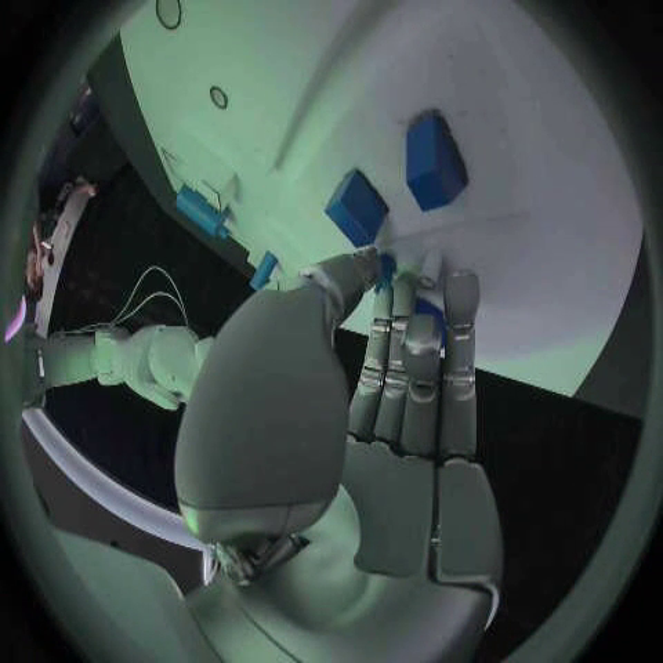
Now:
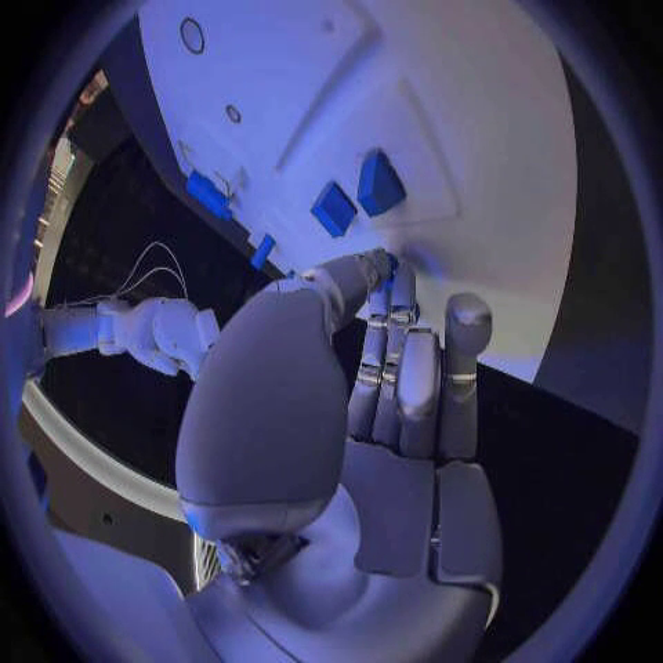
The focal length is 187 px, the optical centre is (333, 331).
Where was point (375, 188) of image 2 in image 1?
[437, 165]
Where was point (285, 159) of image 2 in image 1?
[287, 149]
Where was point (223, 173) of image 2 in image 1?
[213, 182]
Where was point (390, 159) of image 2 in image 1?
[450, 126]
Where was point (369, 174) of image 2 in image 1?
[424, 146]
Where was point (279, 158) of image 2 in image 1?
[280, 147]
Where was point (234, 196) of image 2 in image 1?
[228, 210]
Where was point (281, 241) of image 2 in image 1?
[284, 257]
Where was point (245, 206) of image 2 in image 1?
[241, 220]
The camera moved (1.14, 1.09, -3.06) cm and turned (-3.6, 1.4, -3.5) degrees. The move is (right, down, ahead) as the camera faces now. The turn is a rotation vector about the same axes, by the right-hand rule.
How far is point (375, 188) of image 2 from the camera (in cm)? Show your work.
In image 1: (437, 165)
Lens distortion: too large to triangulate
Estimated depth ≈ 6.6 cm
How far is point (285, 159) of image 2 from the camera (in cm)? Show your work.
In image 1: (287, 149)
Lens distortion: too large to triangulate
Estimated depth ≈ 10.0 cm
